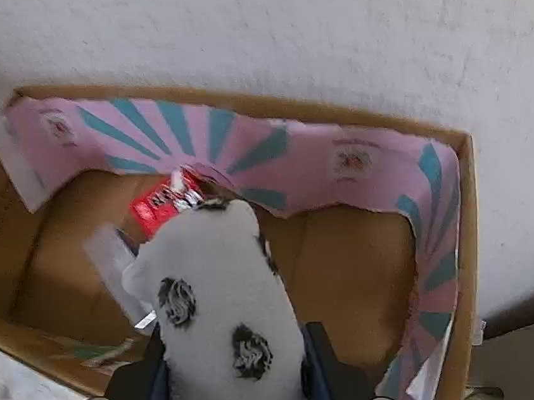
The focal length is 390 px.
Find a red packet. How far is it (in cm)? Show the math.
Location: (178, 193)
Endpoints: (137, 221), (197, 179)
Apparent span = sqrt((197 - 137)^2 + (221 - 179)^2) = 73 px
Real span ≈ 5.1 cm
Depth = focal length * real span / apparent span = 390 * 5.1 / 73 = 27.2 cm
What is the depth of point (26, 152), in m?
0.264
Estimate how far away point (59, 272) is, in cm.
28.3
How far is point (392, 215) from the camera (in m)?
0.246
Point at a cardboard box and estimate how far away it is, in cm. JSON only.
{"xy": [12, 276], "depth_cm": 27.4}
